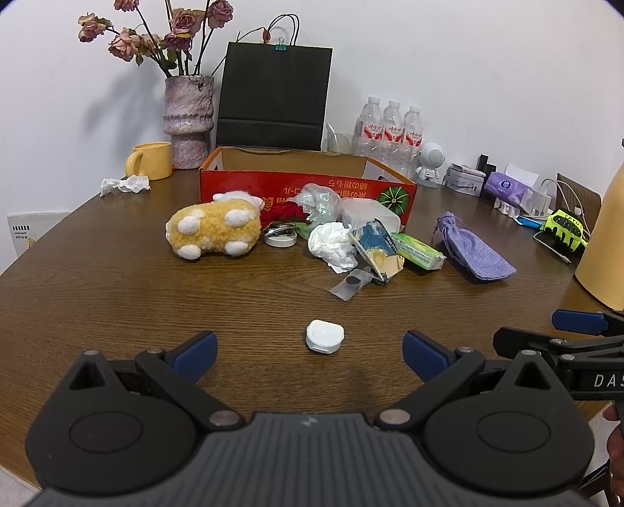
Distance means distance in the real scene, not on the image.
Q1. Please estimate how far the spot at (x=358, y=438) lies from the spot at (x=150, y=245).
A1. 34.1 centimetres

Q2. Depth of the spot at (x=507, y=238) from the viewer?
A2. 50.3 centimetres

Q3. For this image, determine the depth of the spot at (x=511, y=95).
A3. 71.3 centimetres

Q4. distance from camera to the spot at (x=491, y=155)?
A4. 82.6 centimetres

